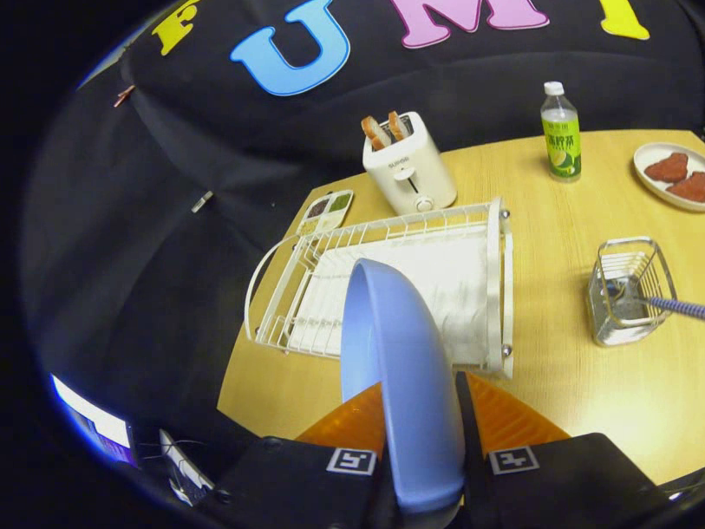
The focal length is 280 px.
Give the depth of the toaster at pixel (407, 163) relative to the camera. 43.2 centimetres.
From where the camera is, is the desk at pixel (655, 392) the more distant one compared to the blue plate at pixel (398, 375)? yep
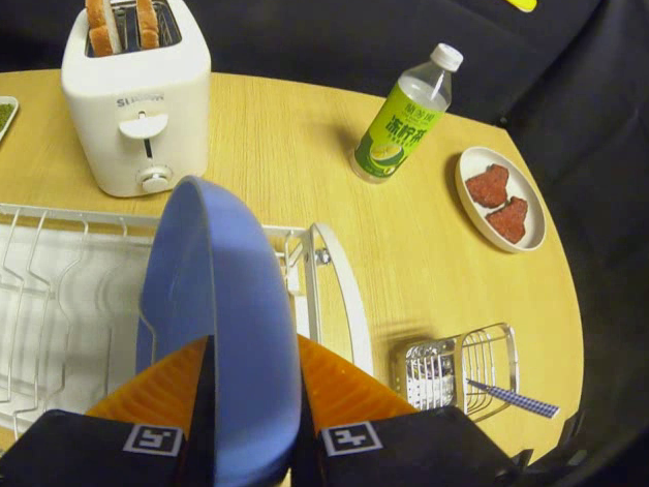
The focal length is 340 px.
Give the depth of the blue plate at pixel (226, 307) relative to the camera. 10.0 centimetres.
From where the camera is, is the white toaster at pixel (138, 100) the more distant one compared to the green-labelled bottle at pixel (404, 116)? nope
